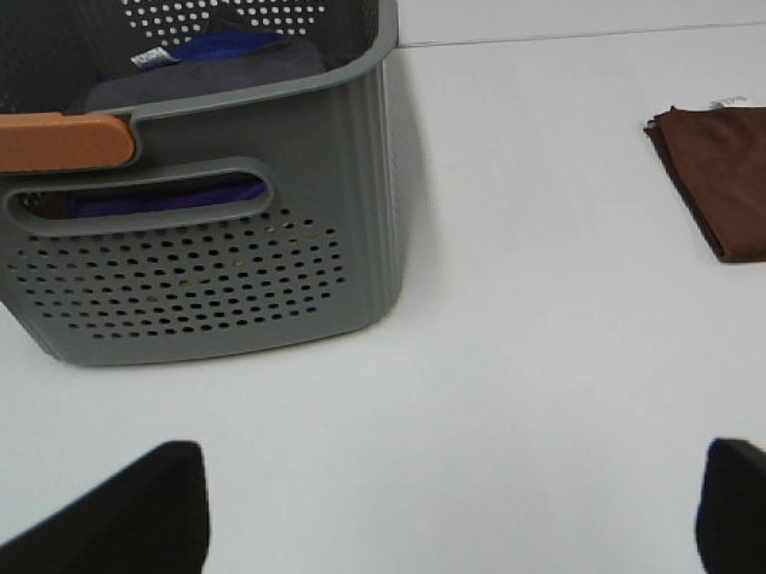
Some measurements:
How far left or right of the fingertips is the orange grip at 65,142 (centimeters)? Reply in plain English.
15.4 cm to the left to line up with the orange grip at 65,142.
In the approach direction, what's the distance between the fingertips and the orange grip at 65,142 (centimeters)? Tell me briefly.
Roughly 19.1 cm ahead of the tips.
